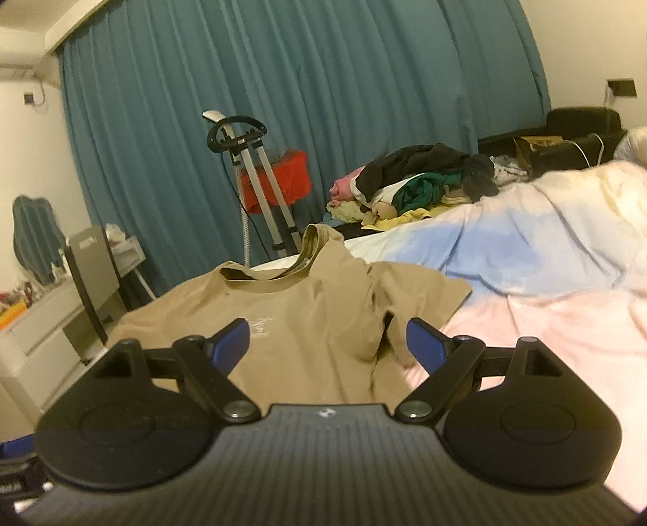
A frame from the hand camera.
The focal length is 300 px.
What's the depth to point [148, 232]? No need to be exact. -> Its depth is about 63 inches.
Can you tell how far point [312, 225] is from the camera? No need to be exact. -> Approximately 21 inches.
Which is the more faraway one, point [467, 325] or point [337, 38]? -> My answer is point [337, 38].
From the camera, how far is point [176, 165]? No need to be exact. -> About 59 inches from the camera.
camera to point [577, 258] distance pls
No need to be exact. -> 12 inches.
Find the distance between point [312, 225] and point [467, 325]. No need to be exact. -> It's about 12 inches.
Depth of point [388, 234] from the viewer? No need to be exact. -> Approximately 22 inches.
